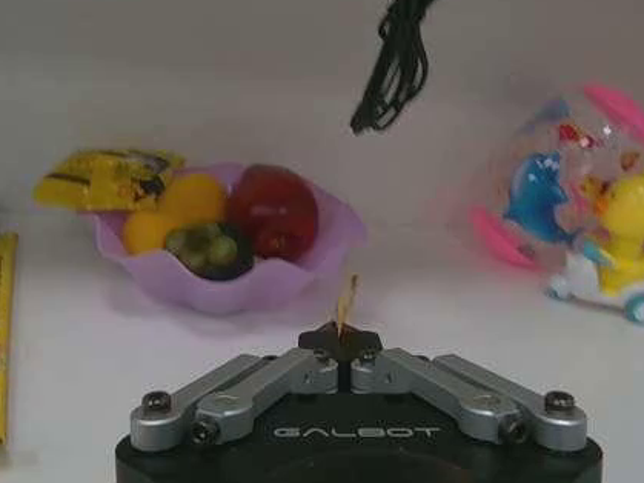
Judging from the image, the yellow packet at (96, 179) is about 93 millimeters long.
